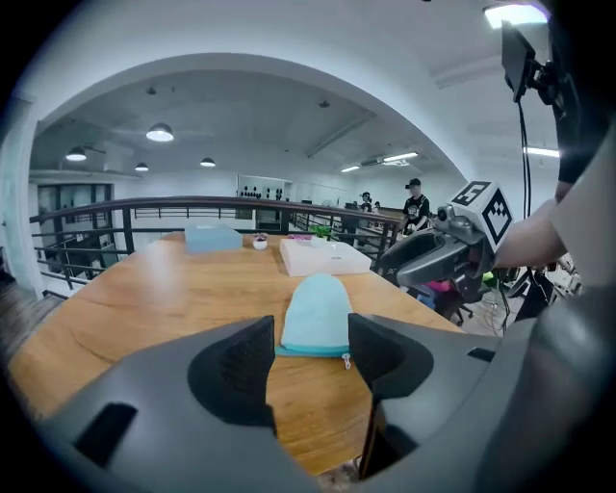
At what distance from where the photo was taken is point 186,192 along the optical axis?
4.797 m

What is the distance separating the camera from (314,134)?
411.4 cm

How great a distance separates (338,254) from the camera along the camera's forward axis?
21.08 inches

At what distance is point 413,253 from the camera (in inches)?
8.04

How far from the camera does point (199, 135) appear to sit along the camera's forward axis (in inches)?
145.60

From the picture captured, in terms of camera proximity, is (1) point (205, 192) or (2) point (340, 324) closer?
(2) point (340, 324)

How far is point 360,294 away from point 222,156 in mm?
6672

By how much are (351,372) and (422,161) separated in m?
5.956

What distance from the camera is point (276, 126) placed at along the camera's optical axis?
12.394ft

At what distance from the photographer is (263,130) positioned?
4008mm

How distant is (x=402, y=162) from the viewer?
365.0cm

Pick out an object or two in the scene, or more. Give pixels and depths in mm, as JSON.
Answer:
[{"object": "pouch", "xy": [316, 314], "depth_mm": 269}, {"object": "pale blue box", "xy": [211, 236], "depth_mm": 555}]

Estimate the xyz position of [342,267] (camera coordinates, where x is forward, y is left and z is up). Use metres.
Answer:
(0.504, -0.118, -0.081)

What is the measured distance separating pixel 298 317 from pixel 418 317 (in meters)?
0.311

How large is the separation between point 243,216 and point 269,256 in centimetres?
629.2

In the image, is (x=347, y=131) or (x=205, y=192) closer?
(x=347, y=131)

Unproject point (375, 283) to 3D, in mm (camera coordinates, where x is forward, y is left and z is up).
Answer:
(475, -235, -137)

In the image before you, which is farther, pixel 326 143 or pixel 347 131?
pixel 326 143
